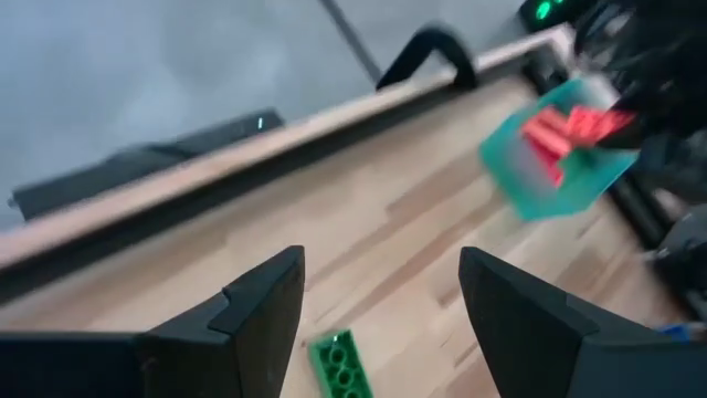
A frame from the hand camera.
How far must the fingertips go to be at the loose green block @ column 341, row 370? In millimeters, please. 195 millimeters
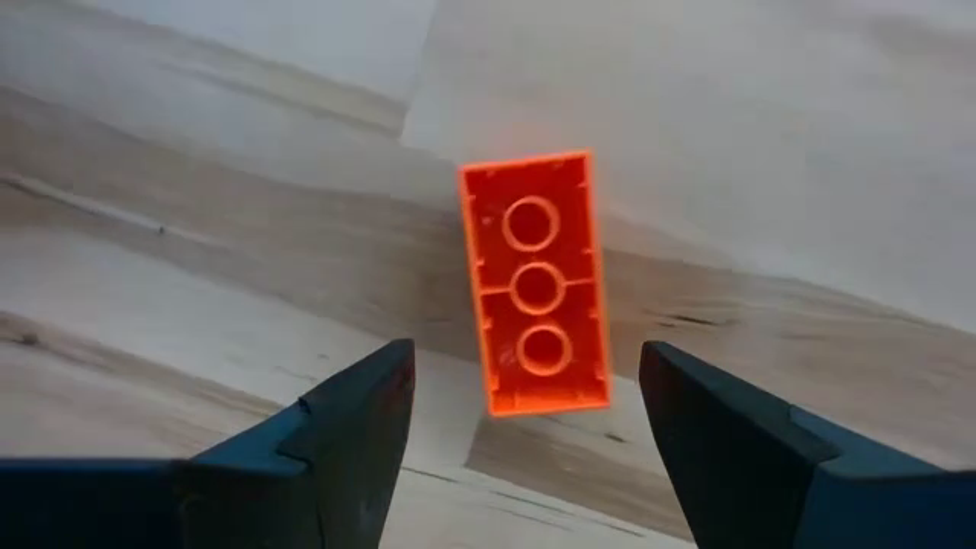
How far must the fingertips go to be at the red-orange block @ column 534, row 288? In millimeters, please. 22 millimeters
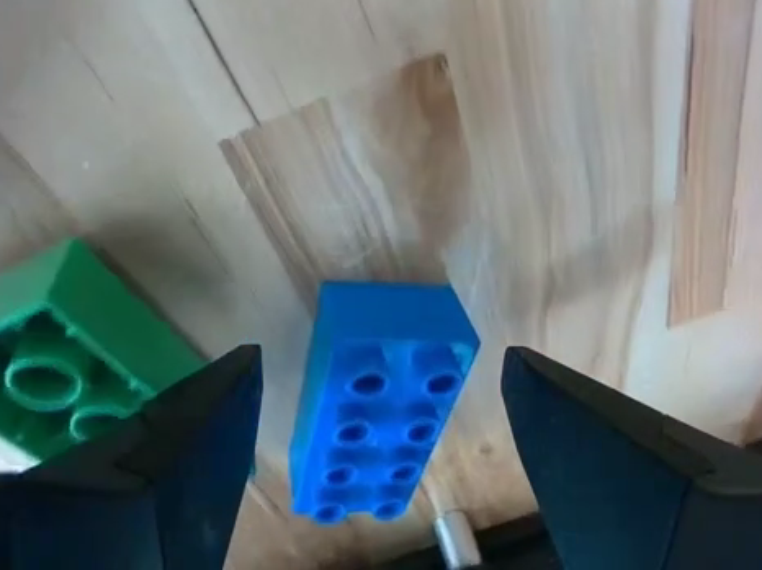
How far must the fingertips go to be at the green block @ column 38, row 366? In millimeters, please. 68 millimeters
